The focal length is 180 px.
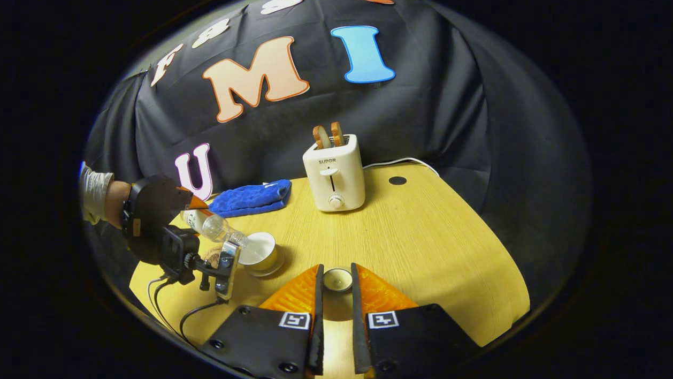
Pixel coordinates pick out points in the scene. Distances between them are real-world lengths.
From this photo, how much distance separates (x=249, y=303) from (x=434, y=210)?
43.6 cm

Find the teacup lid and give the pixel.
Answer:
[337,279]

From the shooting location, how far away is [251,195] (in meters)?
0.581

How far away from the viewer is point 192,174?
688 mm

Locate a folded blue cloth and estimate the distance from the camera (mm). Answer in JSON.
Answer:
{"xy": [251, 198], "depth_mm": 542}

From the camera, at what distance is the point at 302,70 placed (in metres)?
0.451

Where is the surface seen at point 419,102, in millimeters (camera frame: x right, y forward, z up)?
(279, 461, 335)

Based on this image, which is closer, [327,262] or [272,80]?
[327,262]

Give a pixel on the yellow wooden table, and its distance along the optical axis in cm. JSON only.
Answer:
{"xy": [422, 248], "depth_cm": 26.0}

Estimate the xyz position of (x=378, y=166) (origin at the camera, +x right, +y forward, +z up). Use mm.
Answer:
(162, 645, 100)

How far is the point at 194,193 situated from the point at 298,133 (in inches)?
25.66

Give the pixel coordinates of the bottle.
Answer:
[216, 227]

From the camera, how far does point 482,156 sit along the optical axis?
19.13 inches

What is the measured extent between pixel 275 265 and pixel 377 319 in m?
0.263

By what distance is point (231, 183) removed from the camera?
744 millimetres

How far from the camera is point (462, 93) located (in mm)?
392

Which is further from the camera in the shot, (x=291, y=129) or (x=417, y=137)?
(x=291, y=129)

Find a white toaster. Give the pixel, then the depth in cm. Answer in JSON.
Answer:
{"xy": [335, 176], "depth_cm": 37.0}

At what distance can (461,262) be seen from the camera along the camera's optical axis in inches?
8.05

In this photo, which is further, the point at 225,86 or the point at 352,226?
the point at 225,86

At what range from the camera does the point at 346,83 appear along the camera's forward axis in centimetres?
47.5

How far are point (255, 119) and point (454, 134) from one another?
0.751 meters
